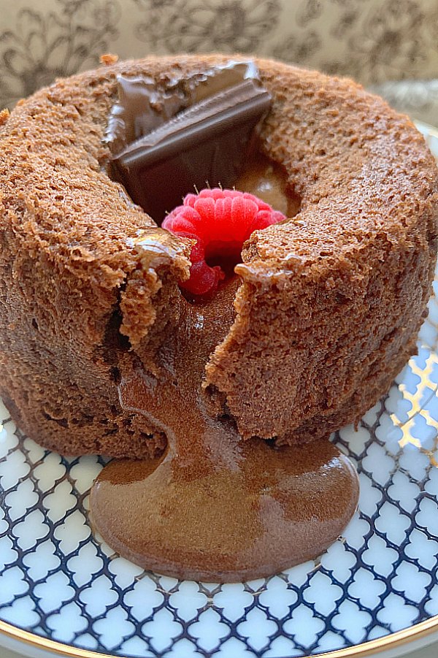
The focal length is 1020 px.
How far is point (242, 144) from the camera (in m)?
0.190
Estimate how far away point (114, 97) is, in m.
0.191
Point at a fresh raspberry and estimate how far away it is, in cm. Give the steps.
Pixel: (217, 233)
Endpoints: (181, 287), (247, 192)
Size in pixels = √((247 - 181)² + (287 - 192)²) = 116 px
Real size ≈ 1.9 cm
Depth = focal length · real size / size in pixels = 1020 · 1.9 / 116 = 16.7 cm
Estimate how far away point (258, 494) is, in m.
0.161
